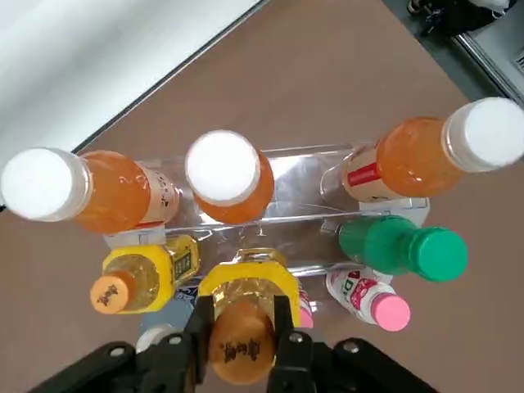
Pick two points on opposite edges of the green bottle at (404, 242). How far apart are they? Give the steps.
Real span ≈ 5.8 cm
Edges: (396, 275), (410, 221)
Span in pixels = √((410 − 396)² + (275 − 221)²) = 56 px
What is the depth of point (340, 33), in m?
0.561
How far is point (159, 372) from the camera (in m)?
0.086
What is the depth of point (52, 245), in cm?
53.1
